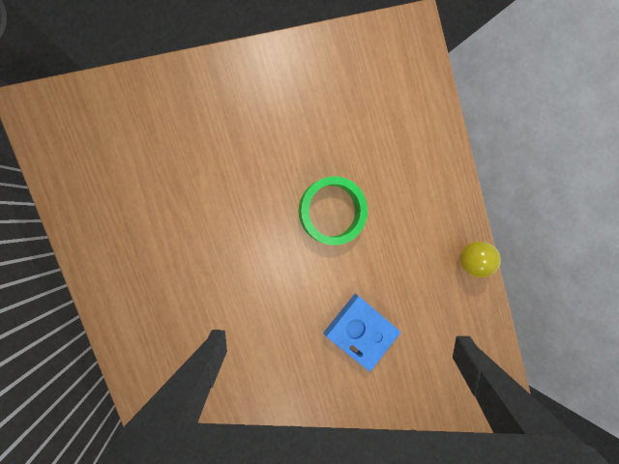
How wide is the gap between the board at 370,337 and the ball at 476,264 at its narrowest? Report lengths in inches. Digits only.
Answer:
5.5
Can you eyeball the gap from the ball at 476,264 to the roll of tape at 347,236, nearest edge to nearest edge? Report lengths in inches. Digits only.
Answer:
6.6
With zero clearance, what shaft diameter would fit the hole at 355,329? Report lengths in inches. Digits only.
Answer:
1.2
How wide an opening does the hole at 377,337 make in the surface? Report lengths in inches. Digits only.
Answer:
0.7
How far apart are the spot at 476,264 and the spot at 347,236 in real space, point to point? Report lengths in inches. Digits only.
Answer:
7.9
